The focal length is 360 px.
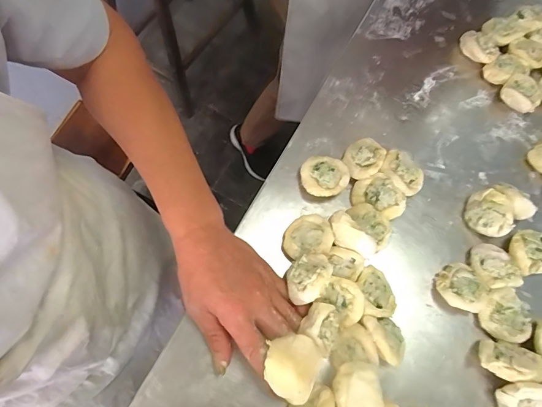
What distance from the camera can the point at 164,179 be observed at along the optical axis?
35.5cm

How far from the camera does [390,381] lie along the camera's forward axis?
0.37 meters

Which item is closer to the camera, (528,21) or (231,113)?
(528,21)

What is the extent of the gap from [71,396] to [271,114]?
3.001 feet

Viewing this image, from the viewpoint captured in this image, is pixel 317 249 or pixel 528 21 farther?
pixel 528 21

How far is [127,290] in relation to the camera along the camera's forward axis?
467mm

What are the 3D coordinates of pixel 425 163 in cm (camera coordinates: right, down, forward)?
(19.6, -5.1, 45.2)

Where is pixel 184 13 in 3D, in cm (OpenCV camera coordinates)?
(-39.1, -86.4, 161.5)

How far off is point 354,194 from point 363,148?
58mm

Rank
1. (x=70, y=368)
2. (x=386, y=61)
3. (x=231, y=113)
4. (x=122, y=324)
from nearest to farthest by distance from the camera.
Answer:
(x=70, y=368)
(x=122, y=324)
(x=386, y=61)
(x=231, y=113)

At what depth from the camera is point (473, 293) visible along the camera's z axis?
37.0 centimetres

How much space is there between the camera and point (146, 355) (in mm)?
571

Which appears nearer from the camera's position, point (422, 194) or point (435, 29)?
point (422, 194)

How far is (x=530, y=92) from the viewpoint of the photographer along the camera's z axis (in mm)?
479

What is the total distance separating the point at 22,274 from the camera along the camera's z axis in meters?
0.29

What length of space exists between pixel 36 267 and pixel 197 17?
5.270 ft

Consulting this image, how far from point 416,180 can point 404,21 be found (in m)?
0.28

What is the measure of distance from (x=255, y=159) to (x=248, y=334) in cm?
104.6

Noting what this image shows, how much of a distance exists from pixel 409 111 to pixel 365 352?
0.32m

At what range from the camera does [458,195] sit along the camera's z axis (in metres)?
0.44

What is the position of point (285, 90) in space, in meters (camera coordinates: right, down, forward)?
(0.042, -0.327, 1.029)

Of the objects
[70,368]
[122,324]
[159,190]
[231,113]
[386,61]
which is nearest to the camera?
[159,190]

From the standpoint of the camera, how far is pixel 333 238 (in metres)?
0.38
